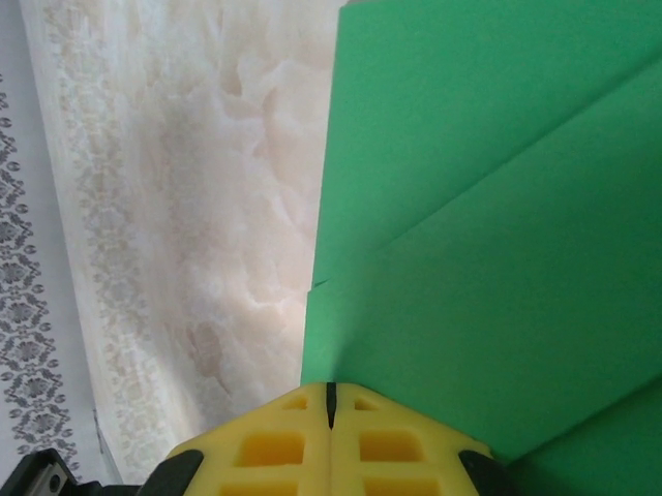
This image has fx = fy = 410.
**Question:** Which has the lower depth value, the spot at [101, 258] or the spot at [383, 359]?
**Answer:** spot at [383, 359]

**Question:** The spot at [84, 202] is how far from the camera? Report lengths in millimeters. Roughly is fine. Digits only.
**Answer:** 371

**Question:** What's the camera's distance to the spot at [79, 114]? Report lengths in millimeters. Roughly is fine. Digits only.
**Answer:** 319

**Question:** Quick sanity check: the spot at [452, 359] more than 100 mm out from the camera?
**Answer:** No.

